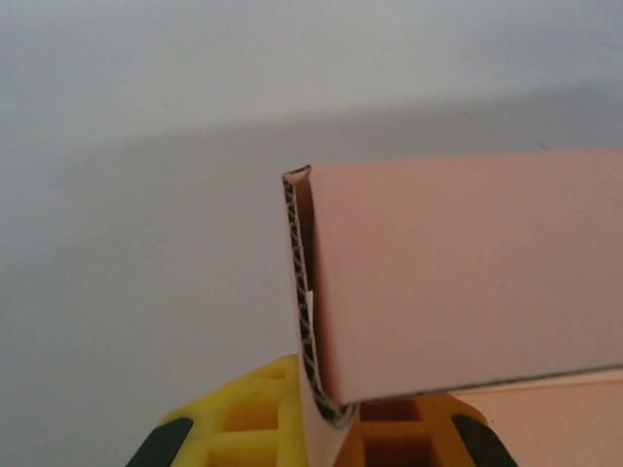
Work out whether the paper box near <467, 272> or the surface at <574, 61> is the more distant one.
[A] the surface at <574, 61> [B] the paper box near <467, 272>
[A] the surface at <574, 61>

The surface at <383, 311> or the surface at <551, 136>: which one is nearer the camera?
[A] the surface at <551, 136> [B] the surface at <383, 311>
[B] the surface at <383, 311>

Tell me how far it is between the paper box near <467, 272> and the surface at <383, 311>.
1.8 cm

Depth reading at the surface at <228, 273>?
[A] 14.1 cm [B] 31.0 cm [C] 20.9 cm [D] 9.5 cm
[A] 14.1 cm

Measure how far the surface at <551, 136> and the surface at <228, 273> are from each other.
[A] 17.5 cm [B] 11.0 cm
[A] 17.5 cm

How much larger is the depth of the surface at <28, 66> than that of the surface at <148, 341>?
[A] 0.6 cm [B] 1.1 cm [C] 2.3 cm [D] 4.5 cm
[C] 2.3 cm

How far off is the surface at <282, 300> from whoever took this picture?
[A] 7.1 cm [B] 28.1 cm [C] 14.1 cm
[C] 14.1 cm

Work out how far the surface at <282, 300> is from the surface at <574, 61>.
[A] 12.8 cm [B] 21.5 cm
[B] 21.5 cm

